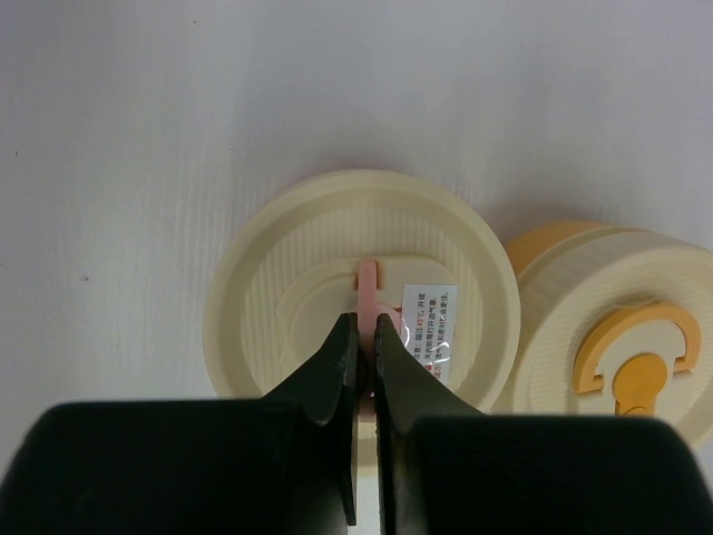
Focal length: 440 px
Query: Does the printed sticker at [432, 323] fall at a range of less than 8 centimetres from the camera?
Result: Nope.
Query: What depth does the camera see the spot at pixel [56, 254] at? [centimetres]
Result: The camera is 19.4 centimetres from the spot at pixel [56, 254].
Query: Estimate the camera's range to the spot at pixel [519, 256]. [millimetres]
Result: That's 201 millimetres.
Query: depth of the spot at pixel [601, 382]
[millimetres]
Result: 177 millimetres from the camera.
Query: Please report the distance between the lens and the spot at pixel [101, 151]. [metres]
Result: That's 0.187 metres.
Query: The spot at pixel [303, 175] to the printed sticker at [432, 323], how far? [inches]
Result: Somewhere around 3.7 inches.
